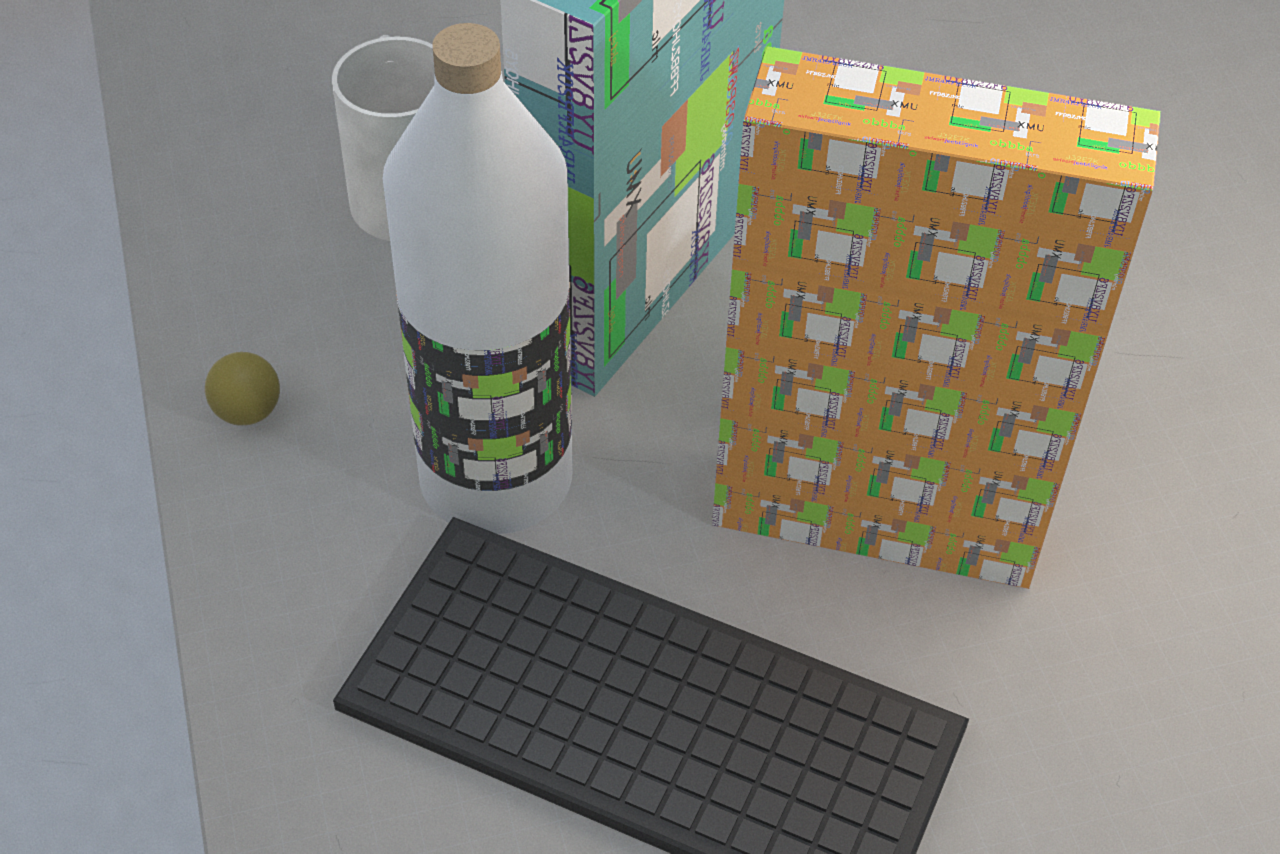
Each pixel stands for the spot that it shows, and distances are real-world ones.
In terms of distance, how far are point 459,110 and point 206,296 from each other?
37.1cm

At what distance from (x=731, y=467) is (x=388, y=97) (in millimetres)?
359

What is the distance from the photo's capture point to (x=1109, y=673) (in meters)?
1.007

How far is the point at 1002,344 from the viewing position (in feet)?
2.950

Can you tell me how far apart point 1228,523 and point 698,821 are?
1.188ft

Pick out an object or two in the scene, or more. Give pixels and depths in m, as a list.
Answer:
- box (919, 308): 0.894 m
- bottle (483, 292): 0.906 m

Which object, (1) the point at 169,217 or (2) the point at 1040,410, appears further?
(1) the point at 169,217

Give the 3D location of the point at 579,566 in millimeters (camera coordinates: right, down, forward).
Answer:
(-33, 76, 1030)

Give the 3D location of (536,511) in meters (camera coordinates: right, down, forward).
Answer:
(-0.058, 0.047, 1.054)

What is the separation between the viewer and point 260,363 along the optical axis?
1.084 m

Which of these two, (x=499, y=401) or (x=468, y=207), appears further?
(x=499, y=401)

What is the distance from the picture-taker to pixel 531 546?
105.3 centimetres

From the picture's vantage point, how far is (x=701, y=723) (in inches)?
38.10

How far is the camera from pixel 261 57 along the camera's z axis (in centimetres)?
131.2

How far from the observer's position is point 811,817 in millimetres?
932

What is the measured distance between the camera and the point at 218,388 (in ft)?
3.527

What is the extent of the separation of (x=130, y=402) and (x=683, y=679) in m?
1.414
